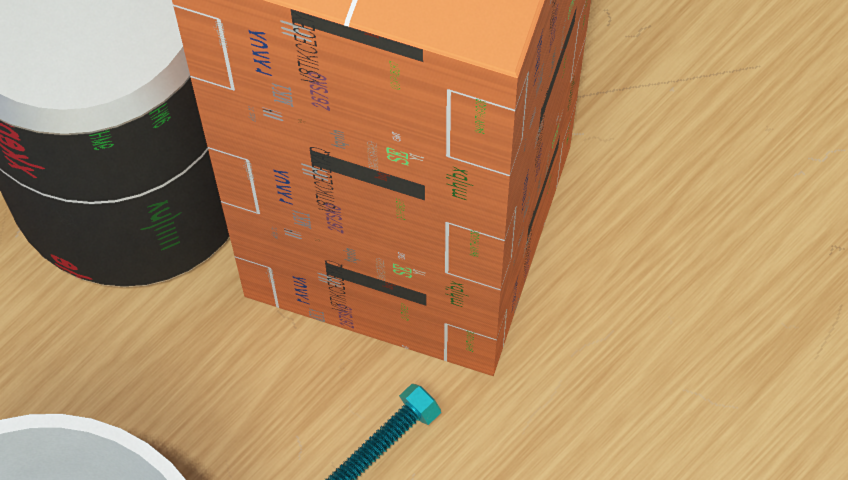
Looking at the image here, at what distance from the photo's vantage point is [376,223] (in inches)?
22.64

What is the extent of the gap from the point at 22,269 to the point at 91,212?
7.0 cm

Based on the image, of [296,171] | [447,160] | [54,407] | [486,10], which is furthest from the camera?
[54,407]

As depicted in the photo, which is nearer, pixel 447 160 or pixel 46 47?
pixel 447 160

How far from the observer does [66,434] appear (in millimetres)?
565

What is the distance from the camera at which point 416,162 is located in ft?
1.732

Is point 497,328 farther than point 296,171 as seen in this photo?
Yes

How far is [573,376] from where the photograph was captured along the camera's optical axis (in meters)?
0.665

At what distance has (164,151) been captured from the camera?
587mm

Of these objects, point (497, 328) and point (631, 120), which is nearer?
point (497, 328)

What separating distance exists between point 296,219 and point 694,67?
5.80 inches

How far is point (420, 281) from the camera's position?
1.988ft

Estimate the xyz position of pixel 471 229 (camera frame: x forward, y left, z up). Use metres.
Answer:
(0.557, -0.010, 0.002)

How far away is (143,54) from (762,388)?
0.196 metres

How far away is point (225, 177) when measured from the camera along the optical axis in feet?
1.902

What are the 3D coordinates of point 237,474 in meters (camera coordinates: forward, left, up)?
(0.657, 0.047, -0.059)

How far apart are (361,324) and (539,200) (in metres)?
0.062

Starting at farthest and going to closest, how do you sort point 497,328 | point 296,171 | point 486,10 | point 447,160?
point 497,328
point 296,171
point 447,160
point 486,10

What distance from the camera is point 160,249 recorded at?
25.38 inches

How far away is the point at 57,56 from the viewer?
56.1 cm

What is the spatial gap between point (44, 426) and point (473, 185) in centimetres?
11.1

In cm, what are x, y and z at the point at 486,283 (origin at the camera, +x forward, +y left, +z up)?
(59.0, -1.4, -1.0)

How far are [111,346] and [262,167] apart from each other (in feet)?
0.397
